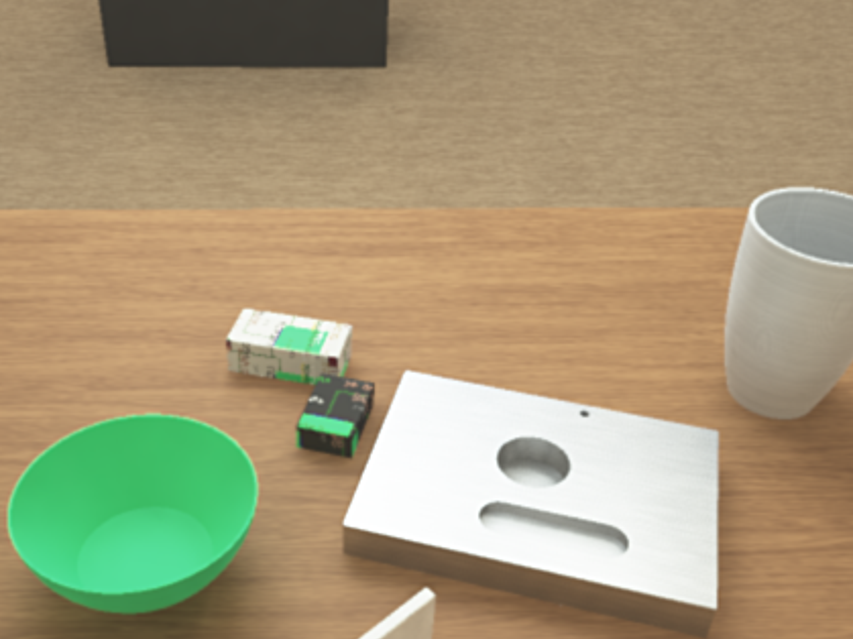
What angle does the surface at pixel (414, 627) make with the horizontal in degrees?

approx. 89 deg

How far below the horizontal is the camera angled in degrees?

approx. 36 deg

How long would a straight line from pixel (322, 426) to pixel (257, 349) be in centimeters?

approx. 9.2 centimeters

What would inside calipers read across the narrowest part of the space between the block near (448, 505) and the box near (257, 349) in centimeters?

approx. 4.8 centimeters

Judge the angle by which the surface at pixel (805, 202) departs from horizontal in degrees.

approx. 90 deg

